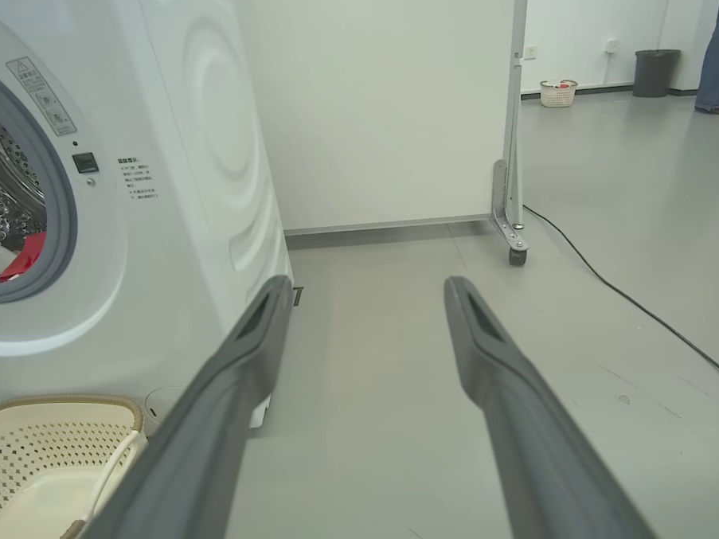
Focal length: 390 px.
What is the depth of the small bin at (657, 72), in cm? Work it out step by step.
Physical span ≈ 27.0 cm
Opposite edges: (634, 71), (672, 74)
Span in pixels = √((672 - 634)² + (74 - 71)²) = 38 px
Distance = focal length × physical span / span in pixels = 390 × 27.0 / 38 = 277.1 cm
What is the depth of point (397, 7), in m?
0.909
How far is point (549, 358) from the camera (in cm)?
78.3
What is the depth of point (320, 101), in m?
1.022
